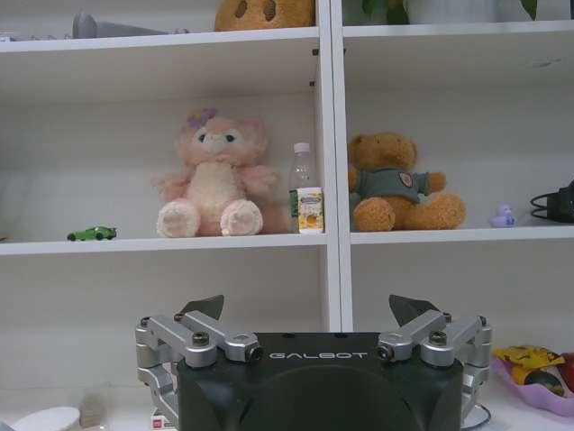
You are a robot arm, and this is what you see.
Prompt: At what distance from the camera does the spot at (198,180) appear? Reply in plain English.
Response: I'd estimate 0.696 m.

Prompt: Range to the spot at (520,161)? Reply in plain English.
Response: Somewhere near 0.817 m.

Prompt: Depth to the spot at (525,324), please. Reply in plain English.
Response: The spot at (525,324) sits about 0.807 m away.

